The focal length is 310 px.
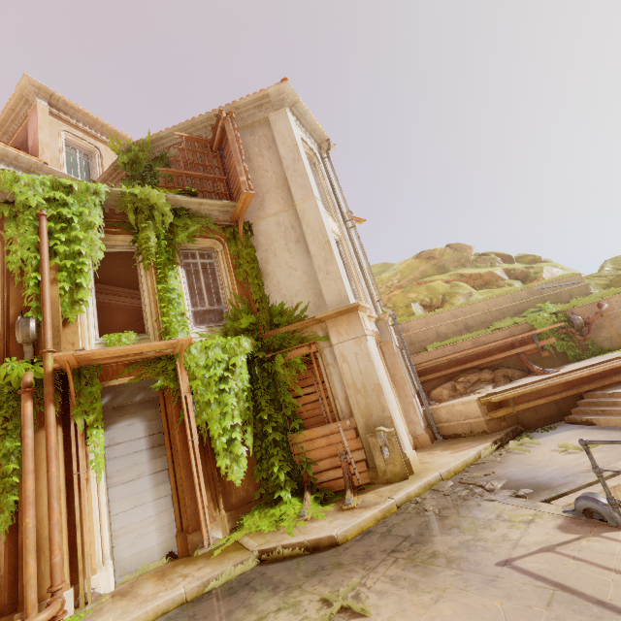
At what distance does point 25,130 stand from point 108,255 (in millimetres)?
8122

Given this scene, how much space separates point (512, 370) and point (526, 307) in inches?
157

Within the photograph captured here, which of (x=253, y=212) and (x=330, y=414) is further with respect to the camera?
(x=253, y=212)

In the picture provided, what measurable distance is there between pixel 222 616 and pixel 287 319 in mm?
6428

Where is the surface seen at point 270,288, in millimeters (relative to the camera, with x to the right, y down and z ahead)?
(-1261, -684, 9727)

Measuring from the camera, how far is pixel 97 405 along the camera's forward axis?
6613mm

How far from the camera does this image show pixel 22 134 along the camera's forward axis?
1284 cm

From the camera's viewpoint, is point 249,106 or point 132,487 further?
point 249,106

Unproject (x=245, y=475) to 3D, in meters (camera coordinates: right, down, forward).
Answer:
(-1.69, 4.26, 8.00)

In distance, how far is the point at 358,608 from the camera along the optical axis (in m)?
3.71

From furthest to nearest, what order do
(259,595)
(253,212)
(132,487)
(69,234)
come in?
(253,212) > (69,234) > (132,487) > (259,595)

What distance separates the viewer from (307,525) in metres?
6.32

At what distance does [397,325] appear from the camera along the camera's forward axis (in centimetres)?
1119

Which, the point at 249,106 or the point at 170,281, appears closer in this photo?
the point at 170,281

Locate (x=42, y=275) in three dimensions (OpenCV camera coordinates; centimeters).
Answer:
(-585, -77, 677)

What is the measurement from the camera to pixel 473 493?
5.97 meters

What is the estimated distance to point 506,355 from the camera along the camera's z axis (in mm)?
11805

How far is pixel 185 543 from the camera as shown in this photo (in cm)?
671

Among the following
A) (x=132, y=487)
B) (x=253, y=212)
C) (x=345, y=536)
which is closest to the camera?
(x=345, y=536)

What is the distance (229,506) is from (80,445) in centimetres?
362

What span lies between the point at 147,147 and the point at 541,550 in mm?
14604

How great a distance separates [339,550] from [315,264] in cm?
692

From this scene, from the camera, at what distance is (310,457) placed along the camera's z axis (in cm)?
813
